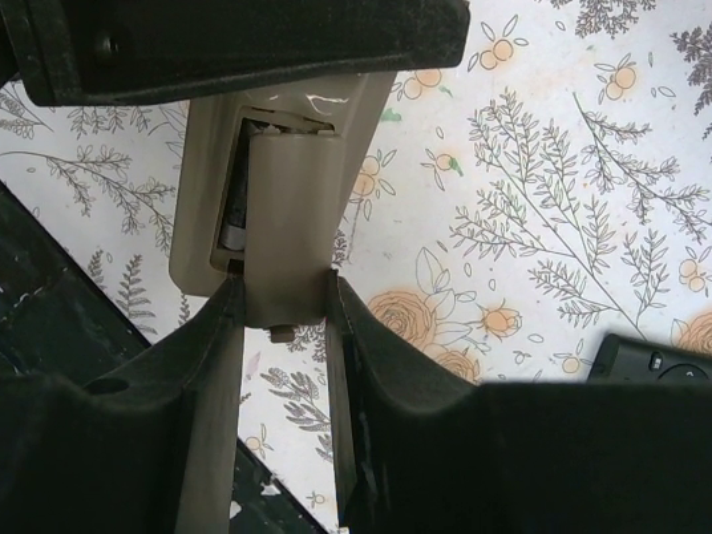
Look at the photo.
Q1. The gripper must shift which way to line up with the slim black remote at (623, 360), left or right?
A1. right

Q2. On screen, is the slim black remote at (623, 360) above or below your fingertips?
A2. below

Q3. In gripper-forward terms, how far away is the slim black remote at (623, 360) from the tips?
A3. approximately 1.3 in

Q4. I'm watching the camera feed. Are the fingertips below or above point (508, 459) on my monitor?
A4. above

